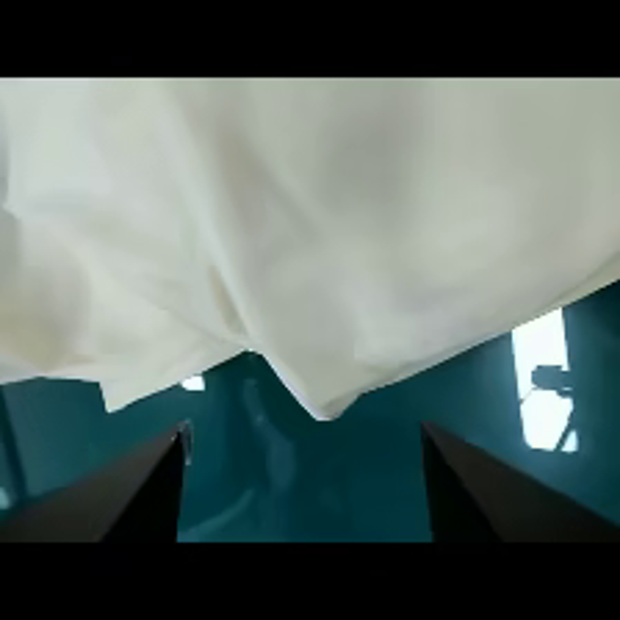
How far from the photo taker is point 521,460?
22.5cm

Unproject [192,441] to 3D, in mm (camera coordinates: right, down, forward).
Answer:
(-42, 53, 349)

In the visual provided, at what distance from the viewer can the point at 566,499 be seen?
4.58 inches

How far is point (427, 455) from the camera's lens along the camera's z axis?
6.22 inches

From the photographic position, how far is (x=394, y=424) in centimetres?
25.8

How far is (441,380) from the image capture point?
23.9 cm

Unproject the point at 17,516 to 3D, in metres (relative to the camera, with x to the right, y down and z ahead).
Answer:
(-0.045, 0.031, 0.115)

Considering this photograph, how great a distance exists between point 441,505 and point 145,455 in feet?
0.229

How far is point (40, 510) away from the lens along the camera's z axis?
117mm

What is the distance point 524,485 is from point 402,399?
0.428ft

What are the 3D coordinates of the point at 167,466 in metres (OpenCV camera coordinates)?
(-0.024, 0.029, 0.149)

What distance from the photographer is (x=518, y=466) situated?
22.7 cm

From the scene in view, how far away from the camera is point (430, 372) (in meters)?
0.242

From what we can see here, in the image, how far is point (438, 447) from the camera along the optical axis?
14.6 cm
